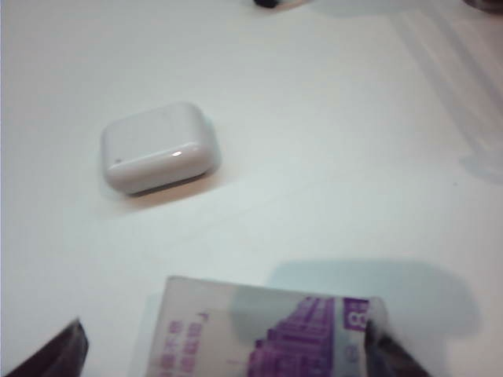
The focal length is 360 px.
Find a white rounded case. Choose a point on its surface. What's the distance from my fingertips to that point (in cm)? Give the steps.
Where the fingertips would meet: pixel (223, 332), depth: about 9.5 cm
White rounded case: pixel (159, 146), depth: about 17.7 cm
Ahead = object depth - fingertip depth = 17.7 - 9.5 = 8.2 cm
Right of the fingertips: about -3.9 cm
Down from the fingertips: about -5.9 cm
Total distance = sqrt(ahead^2 + right^2 + down^2) = sqrt(8.2^2 + (-3.9)^2 + (-5.9)^2) = 10.8 cm
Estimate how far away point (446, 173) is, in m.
0.172
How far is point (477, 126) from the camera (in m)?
0.183
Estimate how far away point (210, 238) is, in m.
0.171
